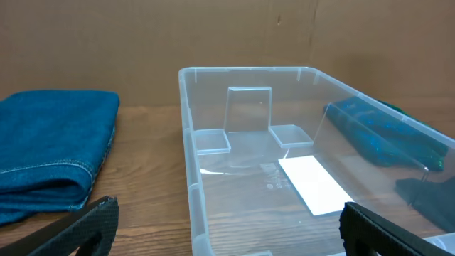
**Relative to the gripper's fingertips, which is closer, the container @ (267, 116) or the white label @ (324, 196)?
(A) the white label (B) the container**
(A)

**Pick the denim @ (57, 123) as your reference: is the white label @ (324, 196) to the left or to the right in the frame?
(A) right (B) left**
(A)

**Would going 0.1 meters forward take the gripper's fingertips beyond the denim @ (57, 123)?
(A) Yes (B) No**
(B)

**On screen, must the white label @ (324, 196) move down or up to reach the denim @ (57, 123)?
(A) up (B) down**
(A)

